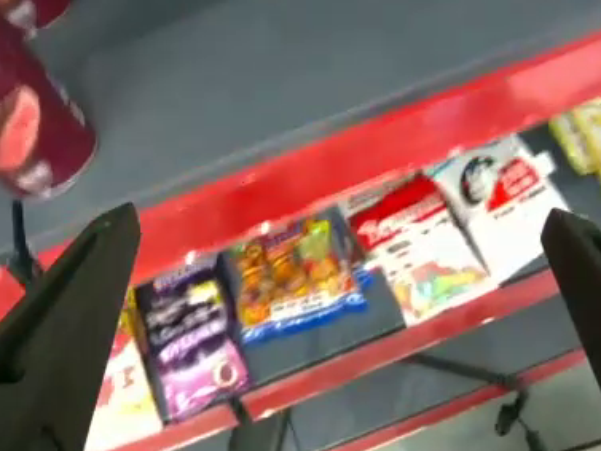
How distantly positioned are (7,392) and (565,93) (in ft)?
1.04

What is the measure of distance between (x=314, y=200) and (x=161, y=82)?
0.432 ft

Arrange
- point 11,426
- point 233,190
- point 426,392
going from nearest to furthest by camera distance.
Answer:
point 11,426
point 233,190
point 426,392

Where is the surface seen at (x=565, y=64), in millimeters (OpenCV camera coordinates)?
(149, -90, 292)

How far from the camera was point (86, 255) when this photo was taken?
10.8 centimetres

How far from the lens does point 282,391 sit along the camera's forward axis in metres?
0.66

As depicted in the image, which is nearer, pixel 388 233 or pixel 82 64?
pixel 82 64

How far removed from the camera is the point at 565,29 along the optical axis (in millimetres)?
296

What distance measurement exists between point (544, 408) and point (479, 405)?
148 mm

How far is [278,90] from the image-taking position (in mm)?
315

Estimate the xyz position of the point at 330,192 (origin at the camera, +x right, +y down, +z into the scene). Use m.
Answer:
(0.019, -0.019, 0.303)

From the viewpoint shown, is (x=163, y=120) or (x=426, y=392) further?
(x=426, y=392)

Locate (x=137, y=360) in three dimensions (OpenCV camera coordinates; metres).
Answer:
(-0.208, 0.176, 0.670)

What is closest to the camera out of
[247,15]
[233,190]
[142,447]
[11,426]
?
[11,426]

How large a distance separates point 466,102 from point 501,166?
0.43 metres

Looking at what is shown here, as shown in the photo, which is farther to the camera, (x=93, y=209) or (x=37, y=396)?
(x=93, y=209)

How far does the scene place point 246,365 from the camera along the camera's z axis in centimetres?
66.1

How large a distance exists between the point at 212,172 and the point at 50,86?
97 mm

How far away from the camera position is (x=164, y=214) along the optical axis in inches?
11.34

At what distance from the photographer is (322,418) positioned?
101.6 centimetres

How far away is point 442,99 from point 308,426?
862mm

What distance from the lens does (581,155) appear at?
714 millimetres

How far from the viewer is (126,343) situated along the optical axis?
2.218 ft
